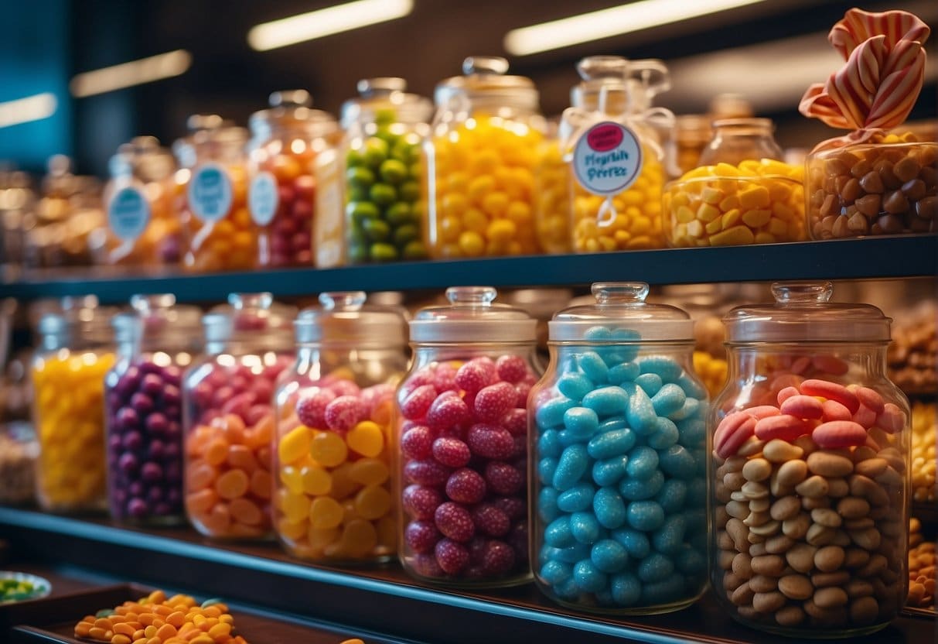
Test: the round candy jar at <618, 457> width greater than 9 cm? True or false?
true
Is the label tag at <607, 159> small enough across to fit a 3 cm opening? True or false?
false
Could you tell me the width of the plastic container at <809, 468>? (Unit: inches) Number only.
6
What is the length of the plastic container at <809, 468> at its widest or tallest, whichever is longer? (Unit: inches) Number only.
10
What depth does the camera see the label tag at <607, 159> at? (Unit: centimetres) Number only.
130
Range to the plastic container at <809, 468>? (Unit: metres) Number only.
1.14
